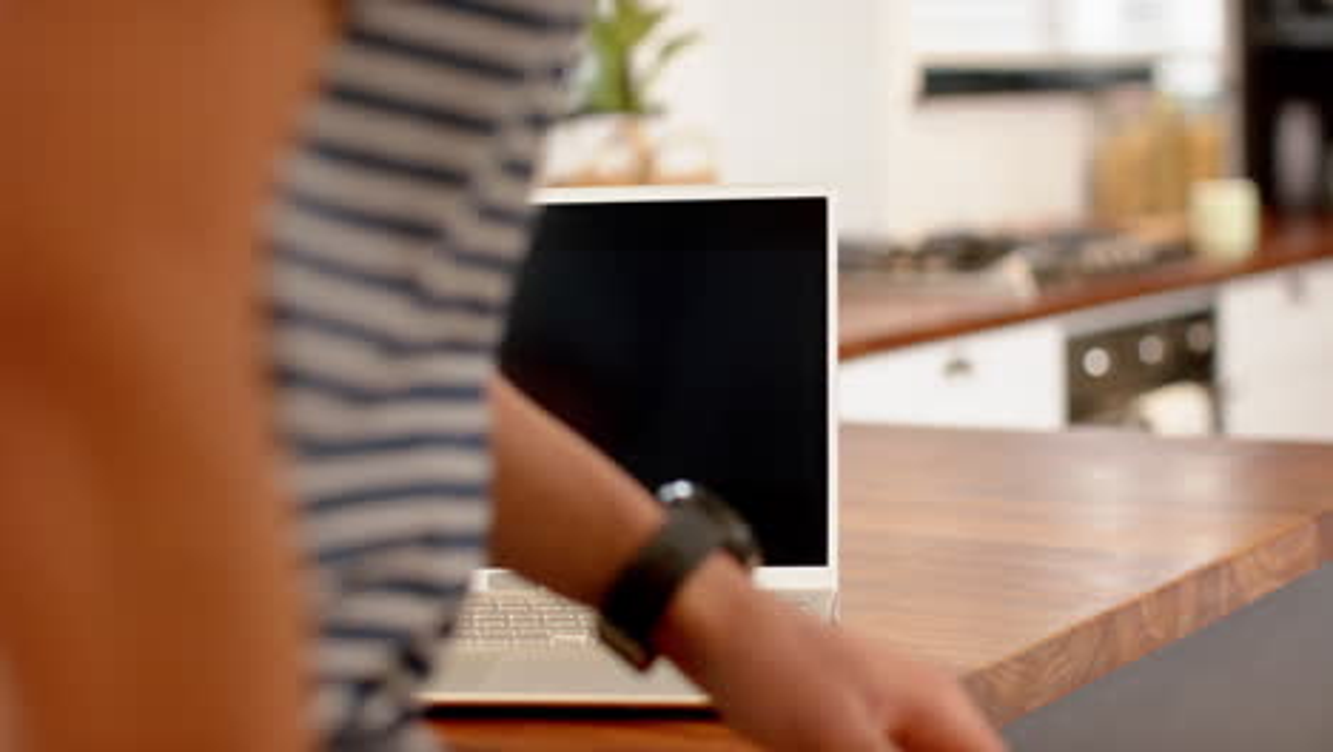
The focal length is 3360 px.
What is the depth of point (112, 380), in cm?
101.3
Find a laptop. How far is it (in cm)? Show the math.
Pixel: (667, 405)
Edges: (565, 702), (747, 189)
Size in pixels = √((747 - 565)² + (702 - 189)²) = 544 px
Physical size ≈ 28.0 cm
Distance = focal length × physical size / size in pixels = 3360 × 28.0 / 544 = 172.9 cm
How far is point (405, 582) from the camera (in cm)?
116.6
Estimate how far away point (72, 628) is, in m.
1.010
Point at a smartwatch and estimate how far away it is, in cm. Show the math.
Pixel: (670, 568)
Edges: (610, 648), (722, 502)
Size in pixels = √((722 - 610)² + (648 - 502)²) = 184 px
Physical size ≈ 7.5 cm
Distance = focal length × physical size / size in pixels = 3360 × 7.5 / 184 = 137.0 cm
